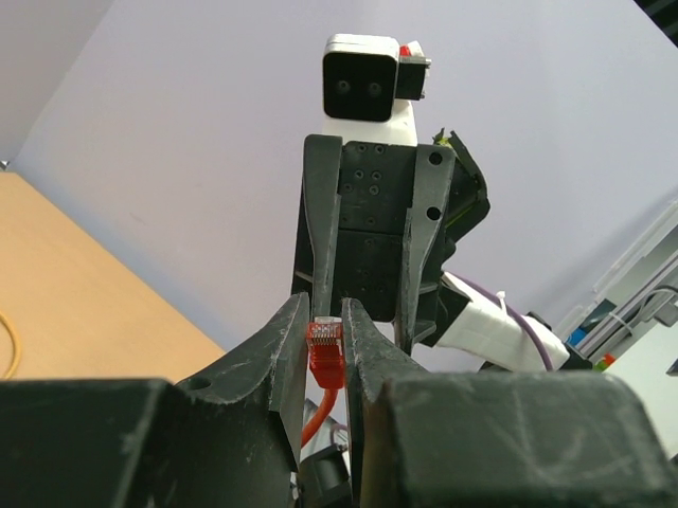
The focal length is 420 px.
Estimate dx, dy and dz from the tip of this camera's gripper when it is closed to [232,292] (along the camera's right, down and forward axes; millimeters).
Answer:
(-204, 47, 646)

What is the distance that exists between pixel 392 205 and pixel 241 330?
636mm

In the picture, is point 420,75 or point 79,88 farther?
point 79,88

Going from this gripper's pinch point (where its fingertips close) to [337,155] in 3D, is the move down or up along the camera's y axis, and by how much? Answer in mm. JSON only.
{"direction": "up", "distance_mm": 74}

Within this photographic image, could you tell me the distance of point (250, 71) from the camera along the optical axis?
72.9 centimetres

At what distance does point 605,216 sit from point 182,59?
0.811 metres

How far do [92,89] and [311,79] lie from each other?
410 mm

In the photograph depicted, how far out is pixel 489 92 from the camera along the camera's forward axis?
718 millimetres

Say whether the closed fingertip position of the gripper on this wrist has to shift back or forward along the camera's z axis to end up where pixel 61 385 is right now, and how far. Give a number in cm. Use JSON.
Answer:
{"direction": "back", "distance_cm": 11.6}

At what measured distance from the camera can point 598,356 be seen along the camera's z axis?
724mm

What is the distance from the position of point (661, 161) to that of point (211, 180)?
80.4cm

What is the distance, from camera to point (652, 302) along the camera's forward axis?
26.86 inches

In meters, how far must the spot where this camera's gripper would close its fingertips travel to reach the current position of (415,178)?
0.107

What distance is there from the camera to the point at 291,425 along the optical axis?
3.83 inches

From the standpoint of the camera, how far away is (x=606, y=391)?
34mm

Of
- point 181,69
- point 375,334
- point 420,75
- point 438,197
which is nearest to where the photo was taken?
point 375,334

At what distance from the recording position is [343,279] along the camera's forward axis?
0.791 ft

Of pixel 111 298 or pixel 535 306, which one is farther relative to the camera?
pixel 535 306

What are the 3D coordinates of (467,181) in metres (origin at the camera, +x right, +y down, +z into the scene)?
(0.093, -0.058, 0.306)

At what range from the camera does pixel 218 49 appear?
72.6 centimetres

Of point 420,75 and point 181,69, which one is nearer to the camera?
point 420,75

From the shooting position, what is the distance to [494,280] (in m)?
0.775

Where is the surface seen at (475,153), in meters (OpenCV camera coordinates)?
(0.238, -0.190, 0.739)

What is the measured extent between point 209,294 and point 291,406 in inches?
29.27

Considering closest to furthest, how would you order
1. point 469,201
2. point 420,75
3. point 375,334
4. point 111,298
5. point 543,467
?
point 543,467 → point 375,334 → point 420,75 → point 469,201 → point 111,298

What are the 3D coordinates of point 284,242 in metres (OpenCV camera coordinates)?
(-0.107, -0.032, 0.775)

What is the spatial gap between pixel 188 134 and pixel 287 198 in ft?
0.712
